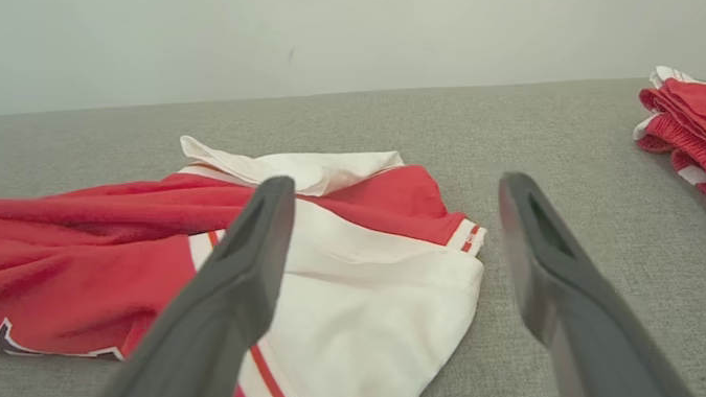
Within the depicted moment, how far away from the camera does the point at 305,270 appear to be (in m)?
0.246

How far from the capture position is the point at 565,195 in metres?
0.306

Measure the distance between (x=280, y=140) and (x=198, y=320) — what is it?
338 millimetres

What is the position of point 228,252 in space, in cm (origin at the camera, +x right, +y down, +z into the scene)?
(-2.1, 0.9, 9.1)

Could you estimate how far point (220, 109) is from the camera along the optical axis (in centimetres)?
49.1

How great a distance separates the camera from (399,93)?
0.500 metres

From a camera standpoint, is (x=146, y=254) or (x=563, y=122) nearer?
(x=146, y=254)

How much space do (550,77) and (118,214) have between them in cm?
55.3

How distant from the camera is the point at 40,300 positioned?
0.812 feet

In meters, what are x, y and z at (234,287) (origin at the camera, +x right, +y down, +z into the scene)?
(-0.018, 0.014, 0.083)

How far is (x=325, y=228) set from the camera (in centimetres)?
25.0

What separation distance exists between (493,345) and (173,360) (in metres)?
0.184

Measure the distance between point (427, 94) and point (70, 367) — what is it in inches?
14.28

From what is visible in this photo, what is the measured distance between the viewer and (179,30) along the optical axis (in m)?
0.670

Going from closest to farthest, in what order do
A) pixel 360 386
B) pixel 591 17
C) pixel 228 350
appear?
1. pixel 228 350
2. pixel 360 386
3. pixel 591 17

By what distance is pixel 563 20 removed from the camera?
1.983 ft

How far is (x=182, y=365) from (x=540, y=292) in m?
0.055

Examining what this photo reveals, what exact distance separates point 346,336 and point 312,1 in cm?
51.3

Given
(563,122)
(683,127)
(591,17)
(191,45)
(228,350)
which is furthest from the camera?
(191,45)

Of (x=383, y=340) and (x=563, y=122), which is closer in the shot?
(x=383, y=340)

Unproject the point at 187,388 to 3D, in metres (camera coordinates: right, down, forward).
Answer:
(-0.020, 0.024, 0.067)

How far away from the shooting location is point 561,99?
438mm

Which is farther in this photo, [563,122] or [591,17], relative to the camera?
[591,17]
